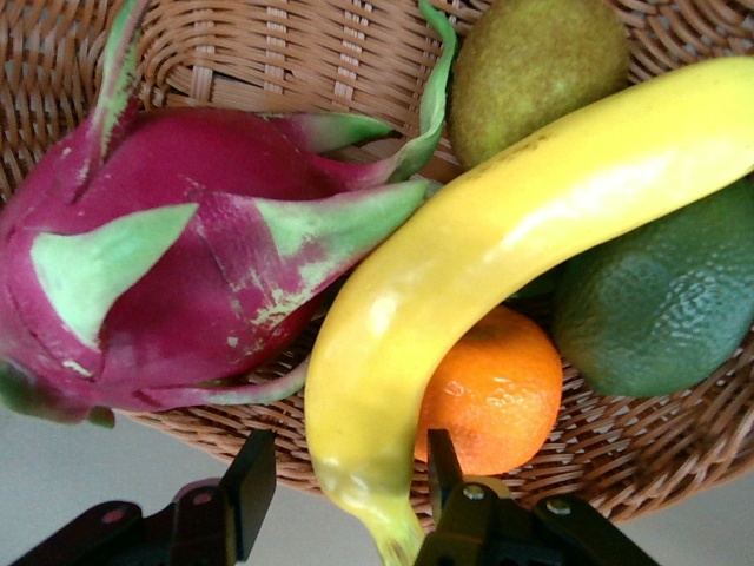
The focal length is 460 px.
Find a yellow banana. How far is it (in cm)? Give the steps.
Pixel: (495, 248)
Endpoints: (321, 489), (686, 67)
Size in pixels = √((686 - 321)² + (489 - 67)²) = 558 px
Physical size ≈ 16.5 cm
Distance from the camera = focal length · physical size / size in pixels = 460 · 16.5 / 558 = 13.6 cm
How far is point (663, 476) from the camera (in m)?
0.17
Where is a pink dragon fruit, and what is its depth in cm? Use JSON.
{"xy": [177, 258], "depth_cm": 12.6}
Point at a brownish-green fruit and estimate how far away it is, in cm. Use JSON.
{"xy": [535, 65], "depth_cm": 14.5}
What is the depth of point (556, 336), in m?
0.17
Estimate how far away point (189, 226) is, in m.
0.13
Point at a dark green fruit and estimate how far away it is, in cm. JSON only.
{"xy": [667, 300], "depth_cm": 14.2}
